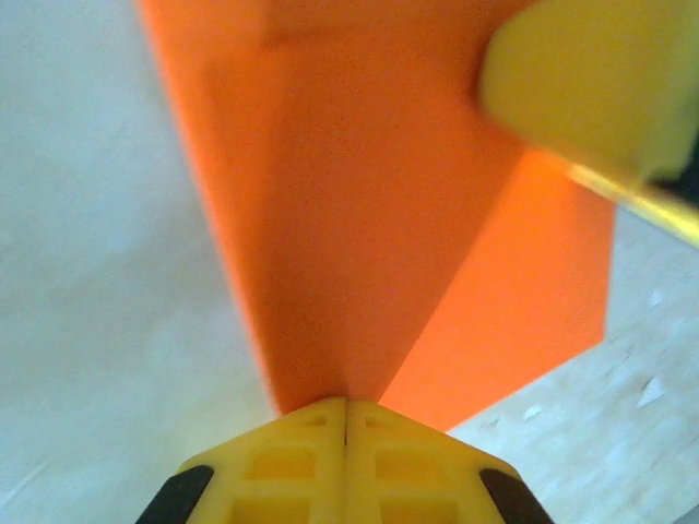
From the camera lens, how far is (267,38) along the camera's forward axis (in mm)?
64

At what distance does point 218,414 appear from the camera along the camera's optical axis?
3.19 inches

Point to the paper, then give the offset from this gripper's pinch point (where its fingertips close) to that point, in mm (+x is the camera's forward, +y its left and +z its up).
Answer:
(370, 218), offset (-13, -5, 43)

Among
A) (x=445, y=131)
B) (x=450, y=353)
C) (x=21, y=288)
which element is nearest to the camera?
(x=21, y=288)

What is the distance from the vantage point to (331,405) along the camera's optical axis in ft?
0.281

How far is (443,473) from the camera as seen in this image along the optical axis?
6.4 centimetres

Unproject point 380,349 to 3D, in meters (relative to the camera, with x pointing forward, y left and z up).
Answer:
(0.092, -0.008, -0.018)

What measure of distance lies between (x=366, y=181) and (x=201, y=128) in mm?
29

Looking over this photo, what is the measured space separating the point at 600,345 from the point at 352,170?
4.04 inches

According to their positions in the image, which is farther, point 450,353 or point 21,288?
point 450,353

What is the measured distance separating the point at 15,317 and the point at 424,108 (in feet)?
0.242

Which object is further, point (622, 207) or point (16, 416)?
point (622, 207)

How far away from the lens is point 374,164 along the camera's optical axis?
7.8cm

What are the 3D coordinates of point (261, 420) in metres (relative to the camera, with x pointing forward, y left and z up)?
(0.086, 0.016, -0.031)

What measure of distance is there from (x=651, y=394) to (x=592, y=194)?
9.7cm

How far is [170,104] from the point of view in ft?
0.201

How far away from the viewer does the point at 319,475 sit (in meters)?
0.062

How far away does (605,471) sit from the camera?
0.521ft
